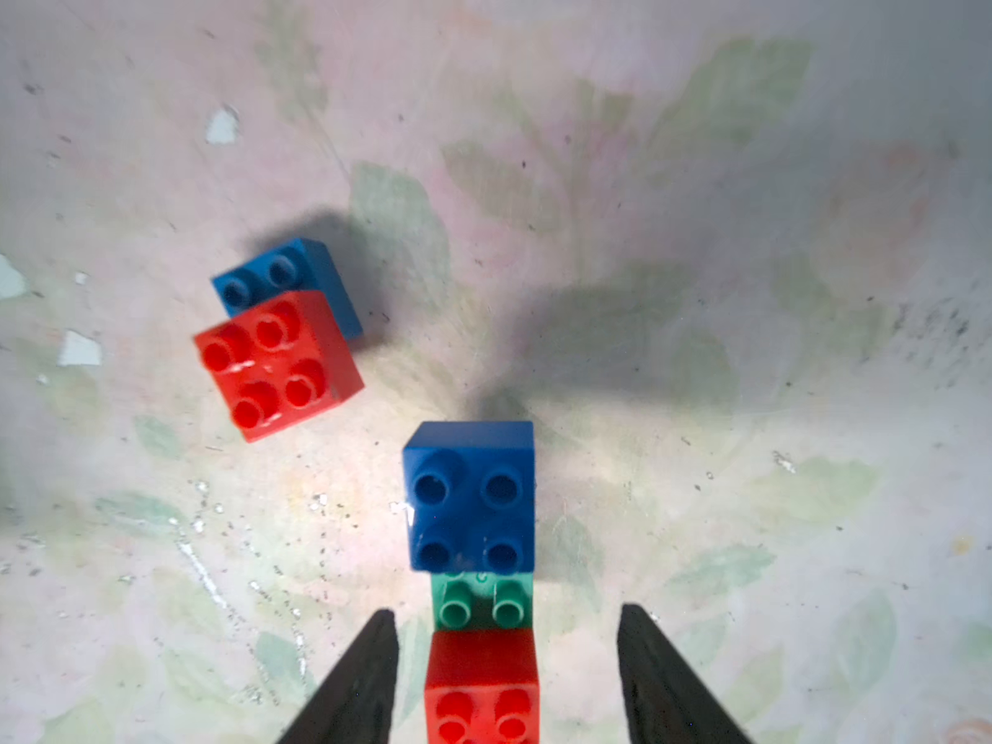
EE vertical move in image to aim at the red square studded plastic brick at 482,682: down
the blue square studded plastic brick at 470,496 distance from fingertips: 1 inch
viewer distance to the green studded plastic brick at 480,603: 5 inches
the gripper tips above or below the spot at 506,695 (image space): above
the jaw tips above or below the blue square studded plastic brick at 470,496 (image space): below
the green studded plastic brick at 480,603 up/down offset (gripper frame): 1 inch down
